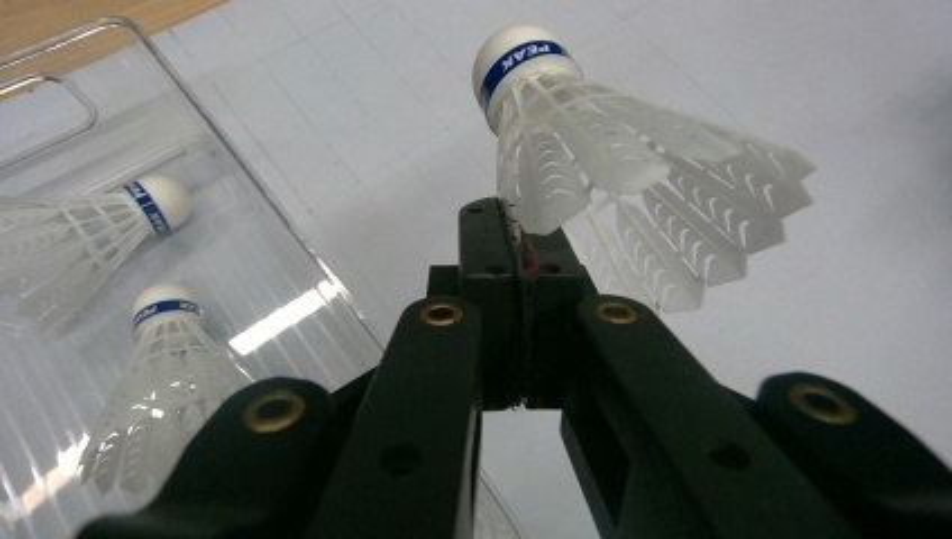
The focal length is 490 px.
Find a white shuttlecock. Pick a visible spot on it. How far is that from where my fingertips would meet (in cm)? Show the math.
Where the fingertips would meet: pixel (498, 248), depth ≈ 10.8 cm
White shuttlecock: pixel (182, 376), depth ≈ 19.5 cm
Forward = object depth - fingertip depth = 19.5 - 10.8 = 8.7 cm
Right of the fingertips ≈ -12.3 cm
Down from the fingertips ≈ 4.7 cm
Straight-line distance = √(forward² + right² + down²) = √(8.7² + (-12.3)² + 4.7²) = 15.8 cm
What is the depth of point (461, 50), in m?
0.301
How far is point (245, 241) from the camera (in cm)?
24.4
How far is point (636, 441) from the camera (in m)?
0.059
